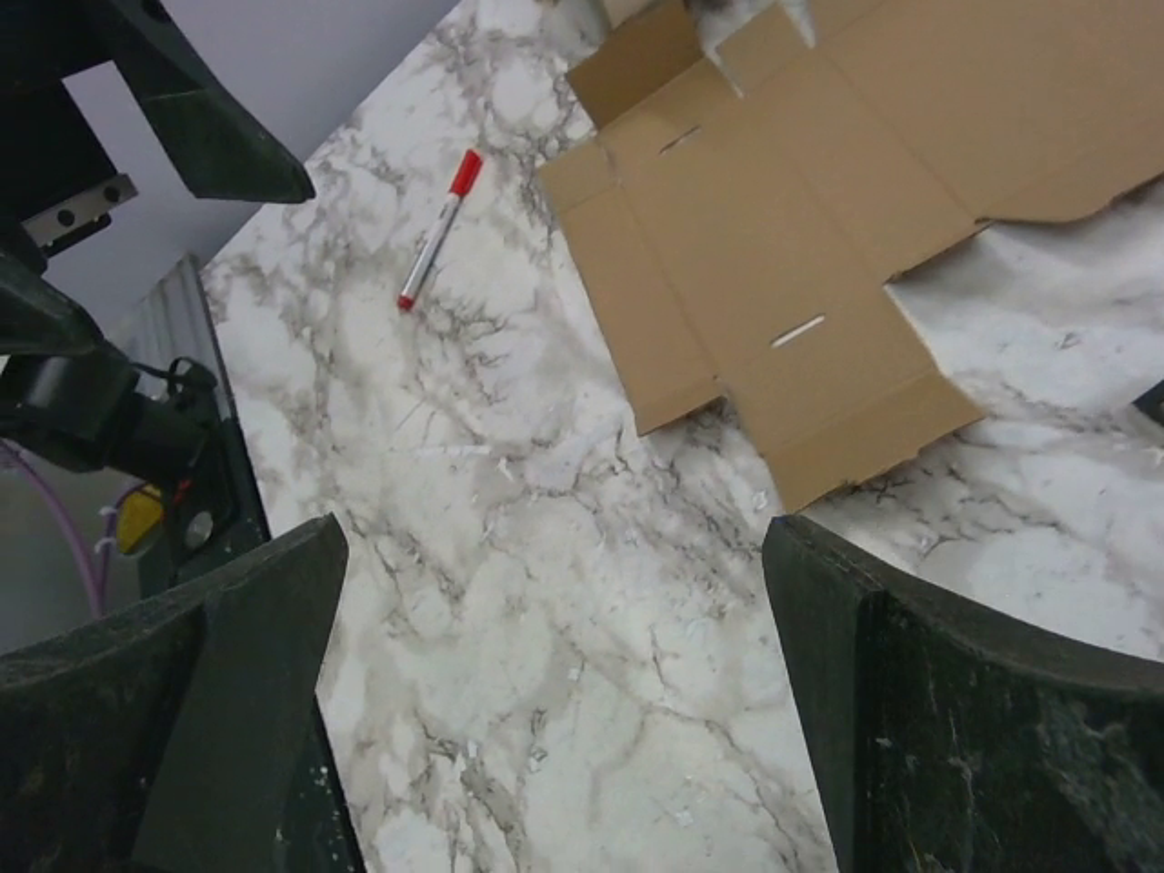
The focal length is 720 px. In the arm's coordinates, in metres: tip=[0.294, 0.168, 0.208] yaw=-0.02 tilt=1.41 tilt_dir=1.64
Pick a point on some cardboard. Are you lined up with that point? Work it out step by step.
Cardboard: at (737, 226)
Spot straight below the gripper: (788, 680)
Error right in the image ≈ 0.011 m (as if seen from straight overhead; perspective puts the point's pixel left of the landing spot)
Error up in the image ≈ 0.249 m
Image right, in the arm's axes = (cos(yaw), sin(yaw)) = (cos(-0.02), sin(-0.02)) = (1.000, -0.020)
Image up, in the arm's axes = (-sin(yaw), cos(yaw)) = (0.020, 1.000)
Move = error right × image right + error up × image up = 0.011 × (1.000, -0.020) + 0.249 × (0.020, 1.000) = (0.016, 0.249) m
New position = tip + move = (0.294, 0.168) + (0.016, 0.249) = (0.310, 0.417) m
Length of the move = √(0.016² + 0.249²) = 0.250 m
Lined up (within 0.02 m)? 0.250 ≥ 0.02, so no
